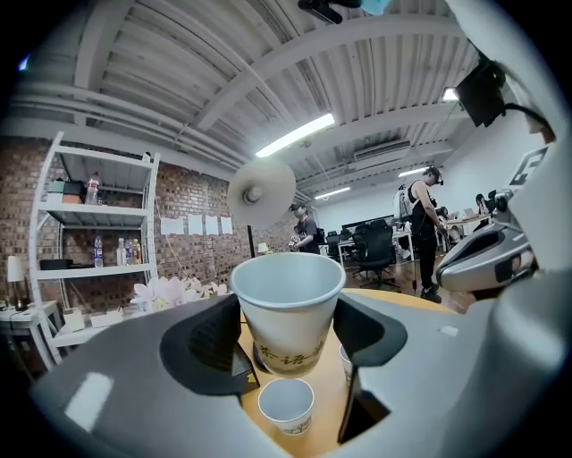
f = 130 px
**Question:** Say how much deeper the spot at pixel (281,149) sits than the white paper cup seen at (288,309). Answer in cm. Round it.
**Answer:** about 224 cm

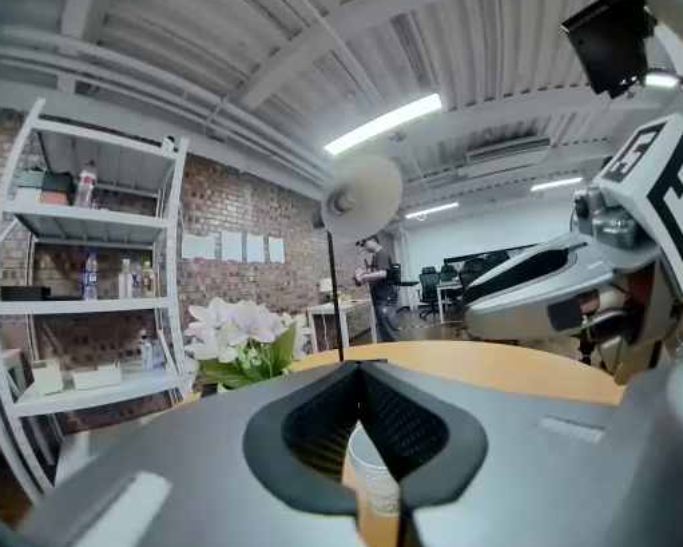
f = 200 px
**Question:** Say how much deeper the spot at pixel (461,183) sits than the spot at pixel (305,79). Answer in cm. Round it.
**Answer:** about 170 cm

